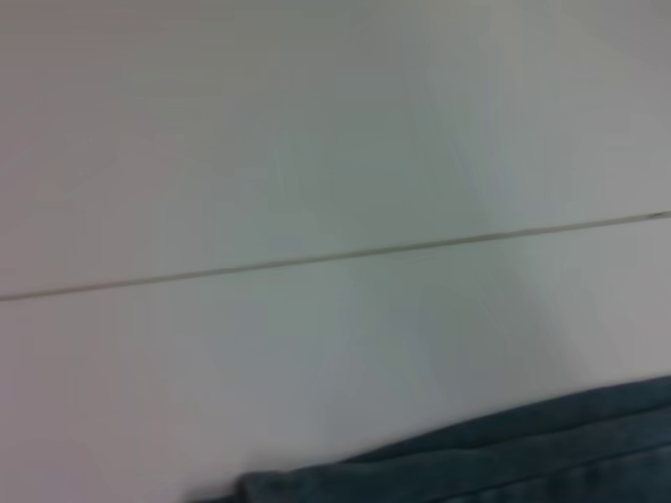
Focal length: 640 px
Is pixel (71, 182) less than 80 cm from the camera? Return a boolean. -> True
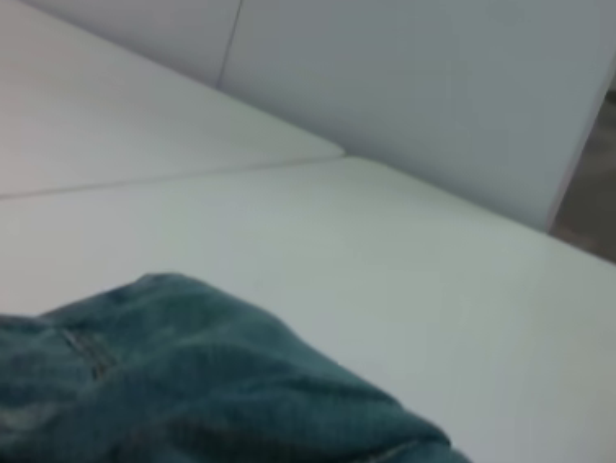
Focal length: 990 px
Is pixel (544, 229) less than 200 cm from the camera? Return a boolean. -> True
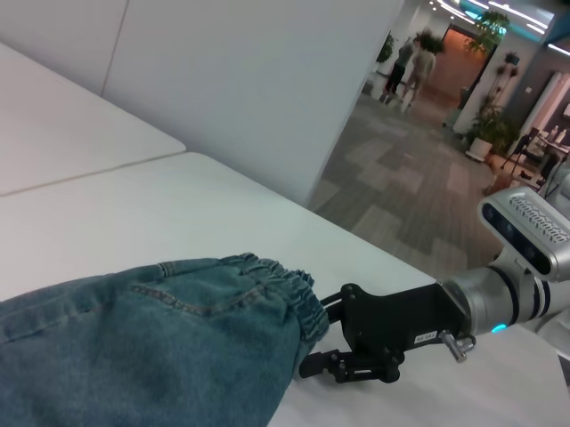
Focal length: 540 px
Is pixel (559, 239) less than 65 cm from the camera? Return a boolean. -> True
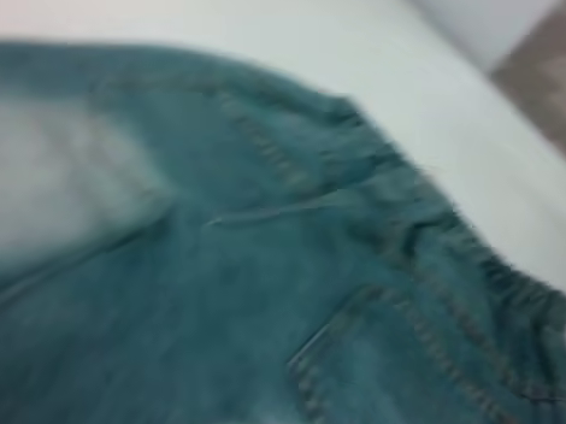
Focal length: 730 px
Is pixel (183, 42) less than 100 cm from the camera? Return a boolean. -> True
